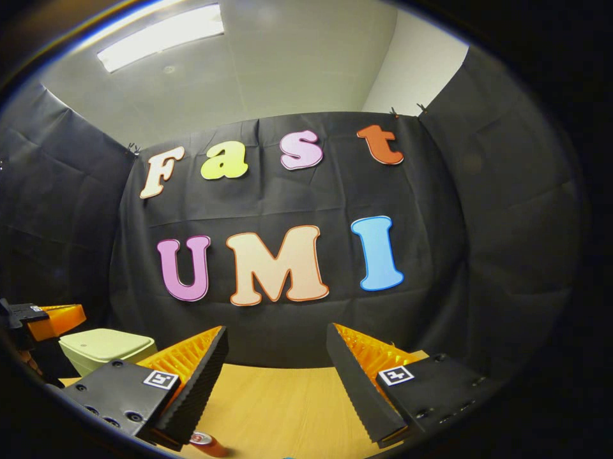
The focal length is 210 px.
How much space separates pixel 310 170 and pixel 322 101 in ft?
6.632

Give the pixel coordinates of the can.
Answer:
(206,443)

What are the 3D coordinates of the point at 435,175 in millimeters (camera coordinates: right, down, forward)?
(624, -288, 790)

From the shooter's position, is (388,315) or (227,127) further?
(227,127)

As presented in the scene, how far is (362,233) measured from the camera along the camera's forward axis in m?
0.726

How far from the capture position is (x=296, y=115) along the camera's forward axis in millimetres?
972

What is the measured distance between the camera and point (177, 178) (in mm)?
845

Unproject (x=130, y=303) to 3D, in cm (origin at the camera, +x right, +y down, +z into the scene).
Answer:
(-87.1, 42.7, 66.9)

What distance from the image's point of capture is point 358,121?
0.943m

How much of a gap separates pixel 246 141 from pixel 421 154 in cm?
87.7

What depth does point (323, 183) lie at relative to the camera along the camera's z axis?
81.4 centimetres

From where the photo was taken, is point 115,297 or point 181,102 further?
point 181,102

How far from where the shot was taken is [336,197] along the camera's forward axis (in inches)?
30.89

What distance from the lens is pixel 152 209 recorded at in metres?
0.798

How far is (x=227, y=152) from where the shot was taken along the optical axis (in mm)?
880

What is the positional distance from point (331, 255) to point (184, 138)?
3.685ft

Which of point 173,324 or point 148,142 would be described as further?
point 148,142

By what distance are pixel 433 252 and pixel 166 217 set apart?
1.165 meters
